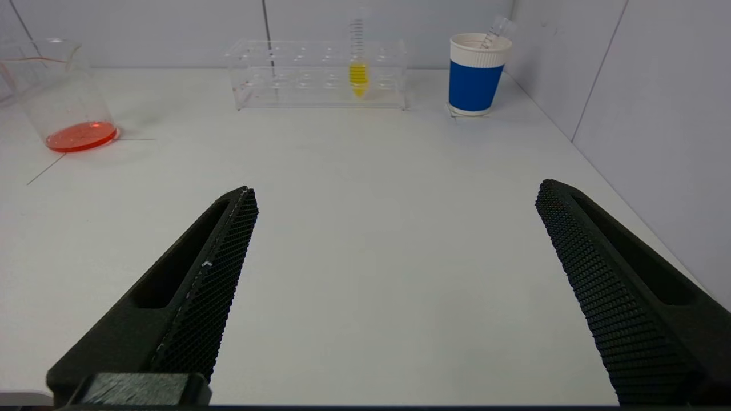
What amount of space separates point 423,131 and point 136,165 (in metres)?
0.33

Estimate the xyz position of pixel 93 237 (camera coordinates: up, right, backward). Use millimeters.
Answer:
(-23, -233, -312)

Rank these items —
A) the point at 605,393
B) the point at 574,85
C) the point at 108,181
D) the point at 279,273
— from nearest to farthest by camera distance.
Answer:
the point at 605,393, the point at 279,273, the point at 108,181, the point at 574,85

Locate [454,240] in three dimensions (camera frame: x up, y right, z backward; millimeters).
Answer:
(-25, 72, -314)

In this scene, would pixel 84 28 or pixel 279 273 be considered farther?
pixel 84 28

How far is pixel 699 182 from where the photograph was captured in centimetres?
28.1

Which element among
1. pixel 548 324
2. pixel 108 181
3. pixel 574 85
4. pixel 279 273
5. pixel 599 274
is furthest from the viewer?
pixel 574 85

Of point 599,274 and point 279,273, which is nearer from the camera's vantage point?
point 599,274

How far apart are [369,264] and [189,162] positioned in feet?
0.81

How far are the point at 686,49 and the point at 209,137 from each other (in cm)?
47.4

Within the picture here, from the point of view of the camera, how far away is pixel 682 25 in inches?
11.63

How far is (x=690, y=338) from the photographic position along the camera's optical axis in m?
0.07

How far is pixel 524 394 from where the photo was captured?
0.699ft

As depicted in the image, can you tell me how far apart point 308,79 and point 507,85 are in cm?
32.0

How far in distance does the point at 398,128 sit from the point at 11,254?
1.297ft

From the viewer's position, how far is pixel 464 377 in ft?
0.72

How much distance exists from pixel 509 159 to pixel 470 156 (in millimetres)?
43

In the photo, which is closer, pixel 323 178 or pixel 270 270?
pixel 270 270

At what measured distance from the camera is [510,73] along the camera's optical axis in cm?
62.8

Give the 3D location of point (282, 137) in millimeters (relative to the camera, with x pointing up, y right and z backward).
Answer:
(89, -104, -453)

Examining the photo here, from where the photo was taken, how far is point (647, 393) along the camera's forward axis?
0.241 ft

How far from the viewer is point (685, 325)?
0.228ft

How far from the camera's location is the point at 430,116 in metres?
0.50
